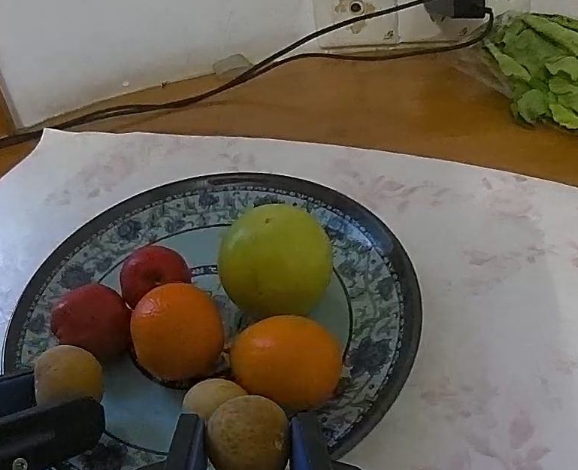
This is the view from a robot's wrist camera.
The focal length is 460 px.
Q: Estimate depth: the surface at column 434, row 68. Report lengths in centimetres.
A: 41.9 cm
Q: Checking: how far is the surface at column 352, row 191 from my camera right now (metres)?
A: 0.268 m
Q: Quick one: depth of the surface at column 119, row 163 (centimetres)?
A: 32.6 cm
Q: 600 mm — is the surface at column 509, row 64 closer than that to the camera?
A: yes
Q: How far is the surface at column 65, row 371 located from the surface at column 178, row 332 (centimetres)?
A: 4.1 cm
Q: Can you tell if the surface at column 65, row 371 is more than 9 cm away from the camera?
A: yes
